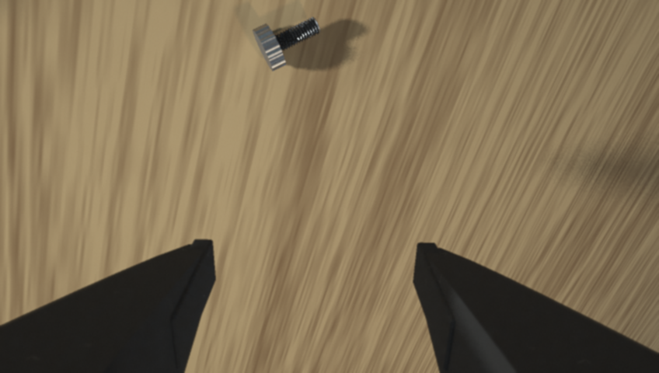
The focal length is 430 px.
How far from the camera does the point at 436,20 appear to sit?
0.713 feet

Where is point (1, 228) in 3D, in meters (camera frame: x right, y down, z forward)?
(-0.148, 0.019, 0.195)

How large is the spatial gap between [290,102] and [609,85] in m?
0.207

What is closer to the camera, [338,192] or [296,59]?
[296,59]

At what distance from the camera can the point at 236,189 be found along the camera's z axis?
22.3cm

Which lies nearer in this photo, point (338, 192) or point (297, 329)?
point (338, 192)

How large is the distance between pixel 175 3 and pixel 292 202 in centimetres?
11.2

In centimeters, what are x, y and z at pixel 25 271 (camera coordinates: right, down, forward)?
(-14.6, 4.1, 20.7)

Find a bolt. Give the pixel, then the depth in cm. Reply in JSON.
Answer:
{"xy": [283, 40], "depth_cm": 18.6}

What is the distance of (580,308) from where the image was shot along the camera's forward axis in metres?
0.373

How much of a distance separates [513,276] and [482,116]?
0.458ft

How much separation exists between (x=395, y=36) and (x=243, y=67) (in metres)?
0.077

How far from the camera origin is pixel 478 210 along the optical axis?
28.4 cm

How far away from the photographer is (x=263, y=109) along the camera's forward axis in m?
0.209

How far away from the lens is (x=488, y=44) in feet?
0.763

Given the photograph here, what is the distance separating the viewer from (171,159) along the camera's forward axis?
205 millimetres

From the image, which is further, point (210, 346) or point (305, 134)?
point (210, 346)

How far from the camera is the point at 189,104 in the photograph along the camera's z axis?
0.197 meters
